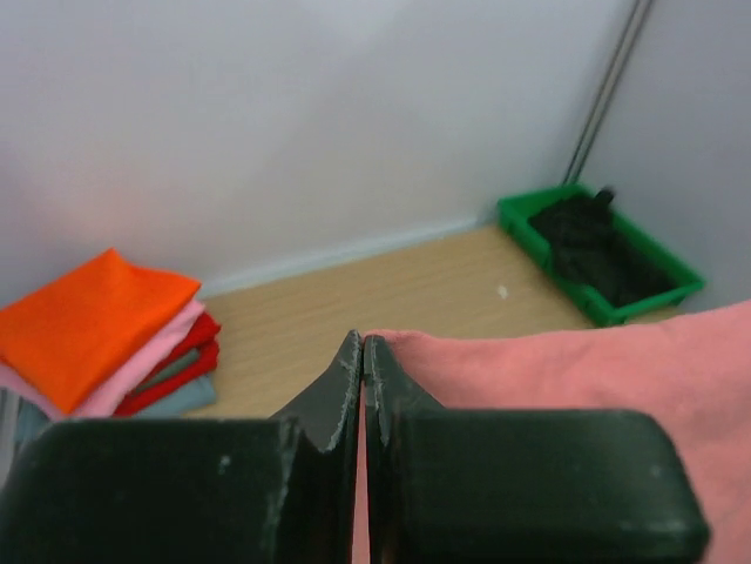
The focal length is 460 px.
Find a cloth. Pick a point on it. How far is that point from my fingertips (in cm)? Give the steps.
Where the fingertips would meet: at (366, 341), depth ≈ 14.9 cm
Cloth: at (100, 311), depth ≈ 61.6 cm
Ahead = object depth - fingertip depth = 61.6 - 14.9 = 46.7 cm
Right of the fingertips ≈ -36.9 cm
Down from the fingertips ≈ 1.9 cm
Straight-line distance = √(ahead² + right² + down²) = √(46.7² + (-36.9)² + 1.9²) = 59.5 cm
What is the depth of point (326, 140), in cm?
77.5
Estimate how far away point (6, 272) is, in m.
0.695
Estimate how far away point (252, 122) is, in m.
0.703
